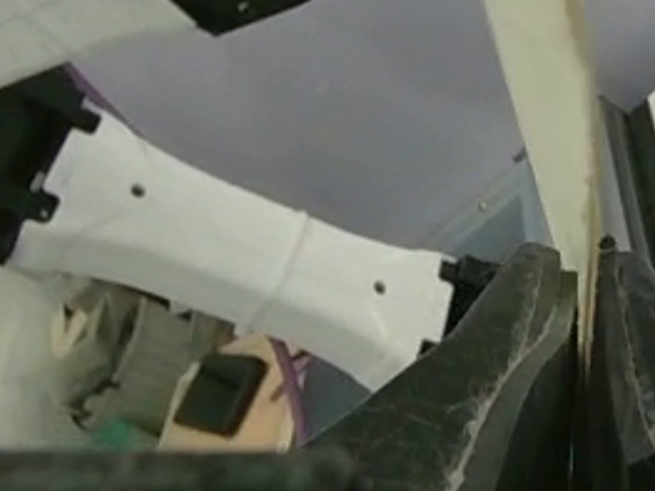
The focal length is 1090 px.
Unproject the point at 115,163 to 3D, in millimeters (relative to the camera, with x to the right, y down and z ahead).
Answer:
(-91, -38, 519)

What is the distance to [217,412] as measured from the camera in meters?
1.08

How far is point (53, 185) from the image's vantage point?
1.656ft

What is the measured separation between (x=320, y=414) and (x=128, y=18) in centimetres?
62.2

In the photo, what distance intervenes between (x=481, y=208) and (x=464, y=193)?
25 millimetres

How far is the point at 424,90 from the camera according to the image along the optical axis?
819 millimetres

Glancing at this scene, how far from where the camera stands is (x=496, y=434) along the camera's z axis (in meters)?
0.08

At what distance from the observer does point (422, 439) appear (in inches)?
3.29

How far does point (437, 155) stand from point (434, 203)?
0.05 metres

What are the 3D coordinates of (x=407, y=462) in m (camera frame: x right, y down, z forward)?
(0.006, 0.015, 0.078)

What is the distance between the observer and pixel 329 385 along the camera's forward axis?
3.123ft

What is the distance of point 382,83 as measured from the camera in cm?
81.7

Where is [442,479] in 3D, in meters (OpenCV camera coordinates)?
(0.008, 0.015, 0.074)

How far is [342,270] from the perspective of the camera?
1.811 ft

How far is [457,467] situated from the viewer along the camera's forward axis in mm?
76
